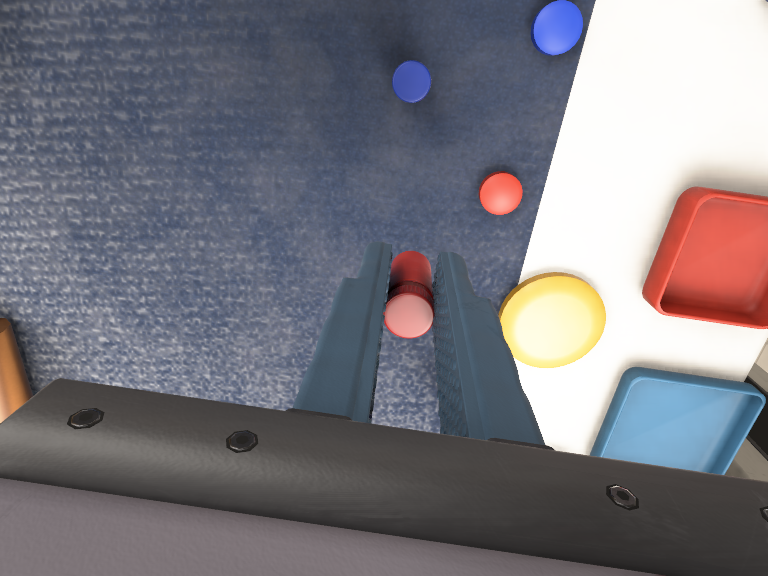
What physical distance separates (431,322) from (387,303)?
19mm

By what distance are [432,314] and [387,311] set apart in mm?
18

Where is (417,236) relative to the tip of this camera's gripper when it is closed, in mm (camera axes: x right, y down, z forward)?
(12, -30, 127)

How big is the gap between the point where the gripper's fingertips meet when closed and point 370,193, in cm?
13.3

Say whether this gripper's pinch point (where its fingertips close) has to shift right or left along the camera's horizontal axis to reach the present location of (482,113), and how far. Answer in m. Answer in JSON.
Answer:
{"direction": "right", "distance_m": 0.051}

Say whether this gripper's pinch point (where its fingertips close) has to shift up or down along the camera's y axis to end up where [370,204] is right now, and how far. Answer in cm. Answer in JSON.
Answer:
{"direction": "up", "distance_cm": 5.2}

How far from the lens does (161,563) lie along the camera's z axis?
5.2 centimetres

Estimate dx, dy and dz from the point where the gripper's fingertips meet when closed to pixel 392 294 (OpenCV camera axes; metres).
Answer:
(-0.009, 0.010, -0.024)

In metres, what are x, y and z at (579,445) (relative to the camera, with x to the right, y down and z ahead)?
(0.169, 0.136, 0.403)

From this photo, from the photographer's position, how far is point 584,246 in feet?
1.089

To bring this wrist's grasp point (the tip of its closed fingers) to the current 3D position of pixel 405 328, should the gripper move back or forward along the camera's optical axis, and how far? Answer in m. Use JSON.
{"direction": "back", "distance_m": 0.022}

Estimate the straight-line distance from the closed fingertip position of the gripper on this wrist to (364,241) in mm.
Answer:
137

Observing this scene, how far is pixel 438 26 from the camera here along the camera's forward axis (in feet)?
0.924

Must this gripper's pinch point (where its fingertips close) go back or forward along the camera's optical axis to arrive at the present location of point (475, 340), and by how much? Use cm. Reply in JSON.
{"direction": "back", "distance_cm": 7.7}

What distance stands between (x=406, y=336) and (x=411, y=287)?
0.020 metres

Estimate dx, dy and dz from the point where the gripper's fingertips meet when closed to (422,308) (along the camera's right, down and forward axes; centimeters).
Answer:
(0.3, 1.5, -2.6)

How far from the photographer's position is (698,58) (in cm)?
28.1

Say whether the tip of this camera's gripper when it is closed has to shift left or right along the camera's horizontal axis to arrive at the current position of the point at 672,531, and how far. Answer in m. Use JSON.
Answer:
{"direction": "right", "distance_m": 0.029}

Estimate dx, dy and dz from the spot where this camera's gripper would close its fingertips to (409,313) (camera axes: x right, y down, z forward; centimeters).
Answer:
(-0.2, 1.7, -2.4)

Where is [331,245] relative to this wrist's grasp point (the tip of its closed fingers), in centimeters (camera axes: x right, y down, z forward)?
(-5.1, -2.4, 13.4)
